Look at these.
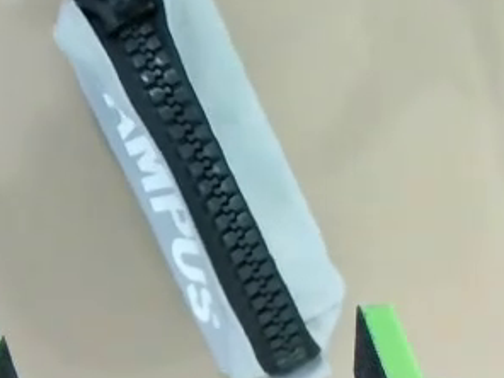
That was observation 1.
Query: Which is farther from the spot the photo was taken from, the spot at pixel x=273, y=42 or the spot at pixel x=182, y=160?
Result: the spot at pixel x=273, y=42
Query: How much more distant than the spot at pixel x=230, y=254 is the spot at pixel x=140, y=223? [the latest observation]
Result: 90 mm
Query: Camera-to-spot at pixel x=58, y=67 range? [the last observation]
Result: 316 mm
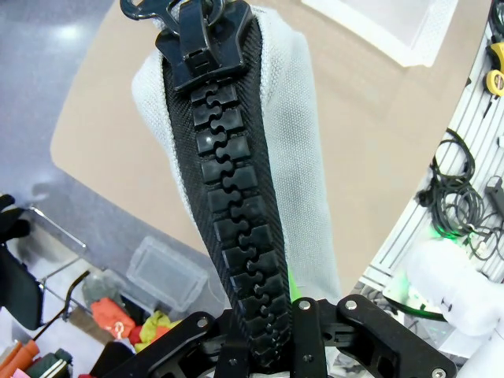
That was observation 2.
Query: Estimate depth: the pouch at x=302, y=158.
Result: 117 mm
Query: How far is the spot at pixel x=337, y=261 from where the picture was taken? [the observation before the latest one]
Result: 358 mm
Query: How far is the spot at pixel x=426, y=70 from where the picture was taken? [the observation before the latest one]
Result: 343 mm
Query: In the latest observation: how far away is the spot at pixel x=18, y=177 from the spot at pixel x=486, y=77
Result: 2267 mm
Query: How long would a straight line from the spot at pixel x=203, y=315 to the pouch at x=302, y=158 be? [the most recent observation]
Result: 75 mm
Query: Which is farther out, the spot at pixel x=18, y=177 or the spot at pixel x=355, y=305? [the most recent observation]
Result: the spot at pixel x=18, y=177
